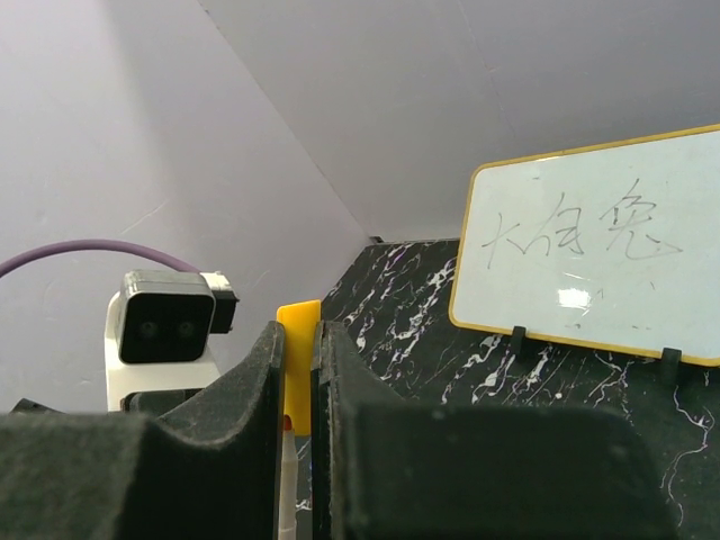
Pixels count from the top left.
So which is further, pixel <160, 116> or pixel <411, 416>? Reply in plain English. Pixel <160, 116> is more distant.
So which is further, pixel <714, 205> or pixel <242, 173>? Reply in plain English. Pixel <242, 173> is more distant.
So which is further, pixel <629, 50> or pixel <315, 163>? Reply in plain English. Pixel <315, 163> is more distant.
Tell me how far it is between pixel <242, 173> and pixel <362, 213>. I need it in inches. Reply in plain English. Straight line: 10.0 in.
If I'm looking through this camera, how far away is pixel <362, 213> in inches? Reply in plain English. The camera is 38.5 in from pixel <362, 213>.
